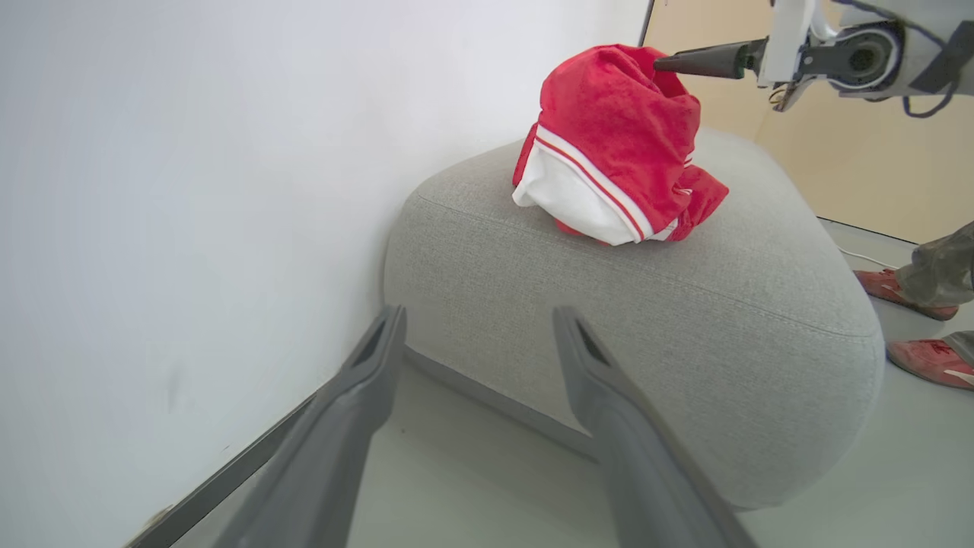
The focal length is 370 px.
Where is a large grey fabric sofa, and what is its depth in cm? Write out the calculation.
Location: (685, 320)
Endpoints: (407, 201), (882, 376)
Size in the image = √((882 − 407)² + (376 − 201)²) = 506 px
Physical size ≈ 51.7 cm
Distance from the camera = focal length × physical size / size in the image = 370 × 51.7 / 506 = 37.8 cm
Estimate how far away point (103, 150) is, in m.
0.24
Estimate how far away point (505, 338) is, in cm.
43.6
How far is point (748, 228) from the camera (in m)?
0.39
